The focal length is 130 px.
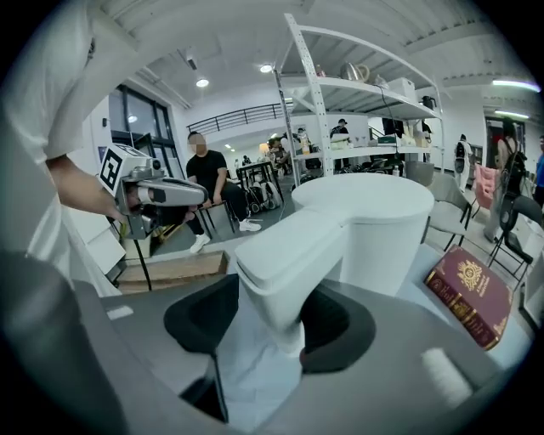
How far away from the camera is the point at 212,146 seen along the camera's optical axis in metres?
5.92

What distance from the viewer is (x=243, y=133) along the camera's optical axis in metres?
5.81

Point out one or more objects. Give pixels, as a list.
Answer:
- handle (280, 264)

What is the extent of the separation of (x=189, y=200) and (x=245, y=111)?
23.514ft

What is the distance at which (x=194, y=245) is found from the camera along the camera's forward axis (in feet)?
4.58

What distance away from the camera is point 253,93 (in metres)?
4.80

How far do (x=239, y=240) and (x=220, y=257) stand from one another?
28.6 cm

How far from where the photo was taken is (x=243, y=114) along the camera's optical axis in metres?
5.34

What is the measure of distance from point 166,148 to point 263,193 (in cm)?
527.6

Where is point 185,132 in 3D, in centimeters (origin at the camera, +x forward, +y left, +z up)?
(506.2, 410.3, 397.3)

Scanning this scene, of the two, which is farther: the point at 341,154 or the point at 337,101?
the point at 337,101

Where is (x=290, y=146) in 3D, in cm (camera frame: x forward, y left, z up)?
(110.7, -19.2, 62.3)

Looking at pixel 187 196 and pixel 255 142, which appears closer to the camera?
pixel 187 196

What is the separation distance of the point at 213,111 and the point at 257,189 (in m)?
6.08

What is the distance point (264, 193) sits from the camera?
197.2 centimetres

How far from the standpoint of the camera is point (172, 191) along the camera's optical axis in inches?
6.44

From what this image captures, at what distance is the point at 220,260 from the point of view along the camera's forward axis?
1304mm
